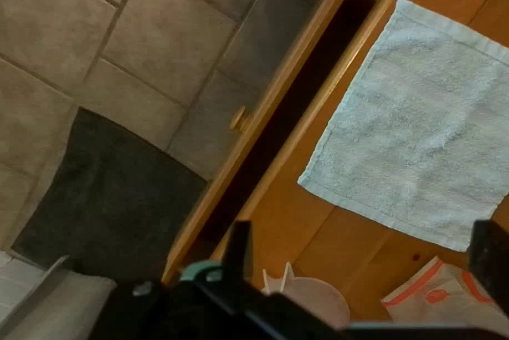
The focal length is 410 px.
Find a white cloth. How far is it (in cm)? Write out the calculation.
Position in the image: (447, 115)
Edges: (387, 225), (492, 40)
Apparent span = √((492 − 387)² + (225 − 40)²) = 213 px
Physical span ≈ 22.9 cm
Distance from the camera = focal length × physical span ÷ apparent span = 410 × 22.9 ÷ 213 = 44.1 cm
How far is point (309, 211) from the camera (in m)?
0.477
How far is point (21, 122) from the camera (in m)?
1.293
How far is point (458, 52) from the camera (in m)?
0.424
